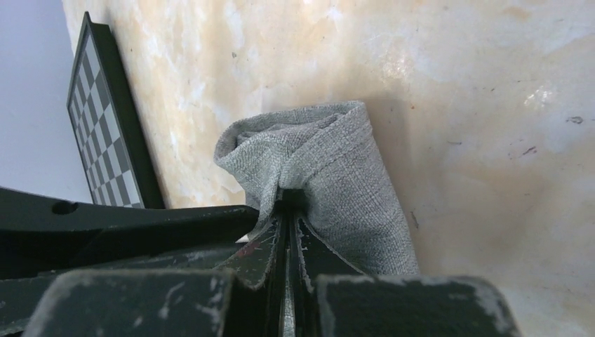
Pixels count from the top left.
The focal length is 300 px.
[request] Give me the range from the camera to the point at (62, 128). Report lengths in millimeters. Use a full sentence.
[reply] The image puts the point at (62, 128) at a depth of 547 millimetres.
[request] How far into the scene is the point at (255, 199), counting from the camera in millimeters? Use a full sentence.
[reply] The image puts the point at (255, 199) at a depth of 140 millimetres.
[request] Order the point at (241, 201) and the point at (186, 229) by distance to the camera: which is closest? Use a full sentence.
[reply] Comparing the point at (241, 201) and the point at (186, 229), the smaller distance from the camera belongs to the point at (186, 229).
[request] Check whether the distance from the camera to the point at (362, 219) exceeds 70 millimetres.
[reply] Yes.
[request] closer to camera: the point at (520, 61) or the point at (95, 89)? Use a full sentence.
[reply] Between the point at (520, 61) and the point at (95, 89), the one closer to the camera is the point at (520, 61).
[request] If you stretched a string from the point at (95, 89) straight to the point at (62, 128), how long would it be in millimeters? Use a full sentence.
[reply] The estimated distance from the point at (62, 128) to the point at (95, 89) is 293 millimetres.
